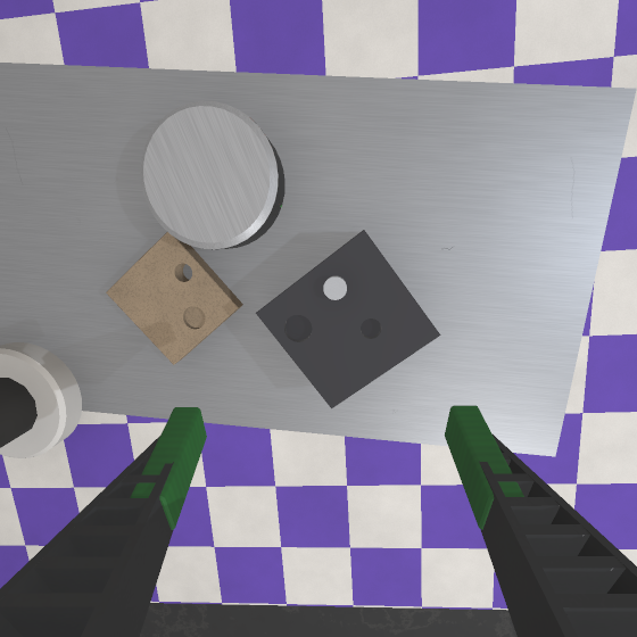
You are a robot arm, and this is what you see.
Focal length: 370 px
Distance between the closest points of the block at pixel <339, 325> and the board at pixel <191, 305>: 0.019 m
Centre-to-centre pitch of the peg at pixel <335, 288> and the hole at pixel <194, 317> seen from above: 0.103 m
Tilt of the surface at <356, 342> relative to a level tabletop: 0°
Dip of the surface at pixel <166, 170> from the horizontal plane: 0°
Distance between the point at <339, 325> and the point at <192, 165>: 0.129 m
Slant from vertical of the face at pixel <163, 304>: 90°
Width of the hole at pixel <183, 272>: 0.013 m
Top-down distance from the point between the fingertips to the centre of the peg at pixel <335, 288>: 0.026 m
